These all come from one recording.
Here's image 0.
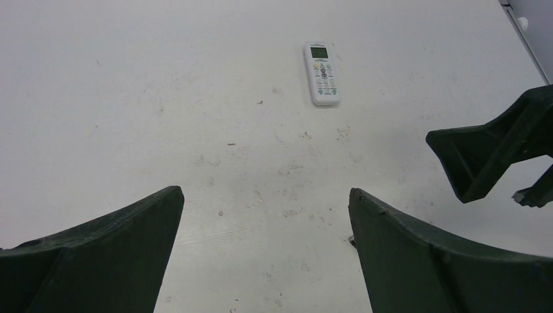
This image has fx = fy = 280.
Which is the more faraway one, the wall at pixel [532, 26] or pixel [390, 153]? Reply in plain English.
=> Comparing pixel [390, 153] and the wall at pixel [532, 26], the more distant object is the wall at pixel [532, 26].
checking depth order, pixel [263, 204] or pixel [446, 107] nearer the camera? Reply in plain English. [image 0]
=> Between pixel [263, 204] and pixel [446, 107], the one more in the foreground is pixel [263, 204].
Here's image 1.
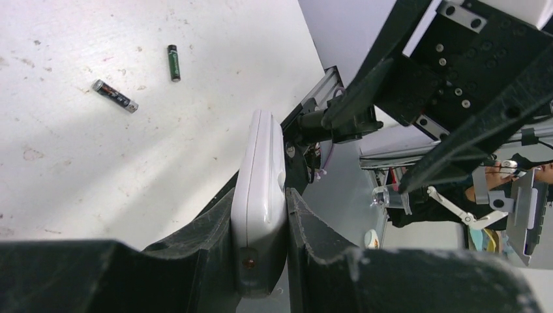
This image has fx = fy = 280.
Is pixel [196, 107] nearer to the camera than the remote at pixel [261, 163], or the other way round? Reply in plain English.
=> Between the remote at pixel [261, 163] and pixel [196, 107], the lens is nearest to the remote at pixel [261, 163].
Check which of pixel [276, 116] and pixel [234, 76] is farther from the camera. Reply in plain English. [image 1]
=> Between pixel [276, 116] and pixel [234, 76], the one lying at greater depth is pixel [276, 116].
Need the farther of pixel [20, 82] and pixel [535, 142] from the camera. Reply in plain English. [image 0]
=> From the camera's viewpoint, the farther of pixel [20, 82] and pixel [535, 142] is pixel [20, 82].
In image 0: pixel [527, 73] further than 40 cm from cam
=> yes
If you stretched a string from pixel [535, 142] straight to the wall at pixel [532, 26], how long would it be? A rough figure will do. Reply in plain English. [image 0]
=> The distance from pixel [535, 142] to the wall at pixel [532, 26] is 79 cm.
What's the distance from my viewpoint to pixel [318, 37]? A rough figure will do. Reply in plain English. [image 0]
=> Looking through the camera, pixel [318, 37] is about 56 cm away.
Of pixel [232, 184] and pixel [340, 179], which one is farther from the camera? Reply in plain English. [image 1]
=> Looking at pixel [340, 179] and pixel [232, 184], the one further back is pixel [340, 179].
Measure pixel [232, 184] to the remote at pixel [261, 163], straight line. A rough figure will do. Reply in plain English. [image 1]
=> The actual distance between pixel [232, 184] and the remote at pixel [261, 163] is close to 28 cm.
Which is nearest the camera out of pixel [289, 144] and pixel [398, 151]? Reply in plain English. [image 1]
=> Of pixel [289, 144] and pixel [398, 151], nearest the camera position is pixel [289, 144].
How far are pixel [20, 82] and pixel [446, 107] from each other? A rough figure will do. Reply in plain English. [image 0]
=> The distance separating pixel [20, 82] and pixel [446, 107] is roughly 74 cm.
